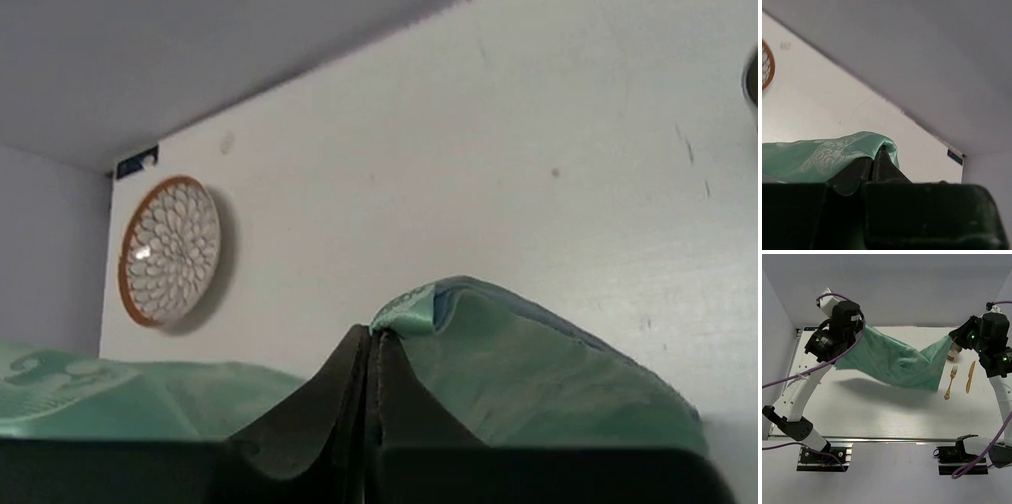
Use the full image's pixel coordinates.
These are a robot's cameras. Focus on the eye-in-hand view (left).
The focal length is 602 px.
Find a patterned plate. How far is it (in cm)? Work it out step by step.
Pixel: (168, 249)
Edge pixels: (134, 322), (203, 184)
Apparent size = √((203 − 134)² + (322 − 184)²) = 154 px
Physical size ≈ 20.4 cm
Distance from the camera = focal length × physical size ÷ apparent size = 602 × 20.4 ÷ 154 = 79.7 cm
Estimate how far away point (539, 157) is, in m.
0.552
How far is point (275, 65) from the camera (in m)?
0.747
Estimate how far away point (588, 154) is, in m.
0.527
